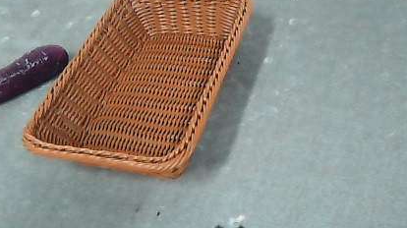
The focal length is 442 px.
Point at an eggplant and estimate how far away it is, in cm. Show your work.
Location: (11, 78)
Endpoints: (8, 65), (22, 93)
Size in the image = sqrt((22 - 8)^2 + (93 - 65)^2) = 31 px
Physical size ≈ 3.9 cm
Distance from the camera = focal length * physical size / size in the image = 442 * 3.9 / 31 = 55.6 cm
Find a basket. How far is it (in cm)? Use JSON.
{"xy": [143, 76], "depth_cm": 57.3}
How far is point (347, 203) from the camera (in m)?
0.437
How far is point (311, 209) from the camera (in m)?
0.438
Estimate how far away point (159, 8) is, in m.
0.607
